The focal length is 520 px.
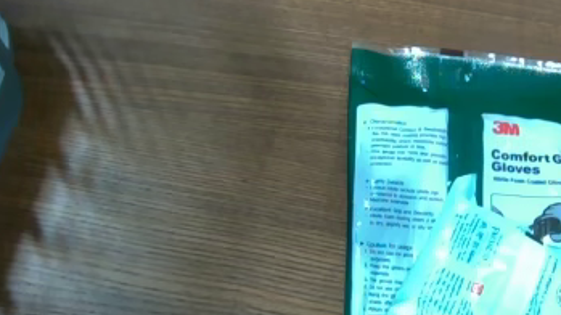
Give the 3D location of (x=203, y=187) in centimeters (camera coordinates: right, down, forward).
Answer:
(-4.0, 1.6, 28.4)

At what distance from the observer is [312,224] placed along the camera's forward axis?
0.914 feet

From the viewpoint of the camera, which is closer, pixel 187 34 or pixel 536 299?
pixel 536 299

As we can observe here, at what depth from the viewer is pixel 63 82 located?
0.993 ft

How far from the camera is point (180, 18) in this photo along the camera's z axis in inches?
12.54

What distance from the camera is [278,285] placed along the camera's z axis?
268mm

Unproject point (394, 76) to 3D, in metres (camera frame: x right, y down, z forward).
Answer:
(0.067, -0.048, 0.303)

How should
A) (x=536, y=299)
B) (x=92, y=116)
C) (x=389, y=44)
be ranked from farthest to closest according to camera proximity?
1. (x=389, y=44)
2. (x=92, y=116)
3. (x=536, y=299)

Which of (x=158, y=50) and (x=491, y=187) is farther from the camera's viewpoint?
(x=158, y=50)

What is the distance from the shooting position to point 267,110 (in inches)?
11.81

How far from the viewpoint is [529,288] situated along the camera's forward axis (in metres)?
0.225

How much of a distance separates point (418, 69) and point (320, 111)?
6.4cm

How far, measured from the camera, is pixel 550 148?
27.6 cm

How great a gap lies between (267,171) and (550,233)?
6.04 inches

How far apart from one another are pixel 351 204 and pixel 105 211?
0.128 meters

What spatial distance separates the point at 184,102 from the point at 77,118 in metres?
0.057

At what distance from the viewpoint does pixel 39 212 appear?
0.278 meters

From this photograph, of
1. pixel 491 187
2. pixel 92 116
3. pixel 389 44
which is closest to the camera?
pixel 491 187

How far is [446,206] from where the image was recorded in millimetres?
262

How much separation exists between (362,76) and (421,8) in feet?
0.220

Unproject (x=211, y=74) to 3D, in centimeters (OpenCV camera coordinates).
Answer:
(-3.9, -4.8, 30.7)

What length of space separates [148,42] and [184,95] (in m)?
0.040

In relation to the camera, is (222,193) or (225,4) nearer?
(222,193)
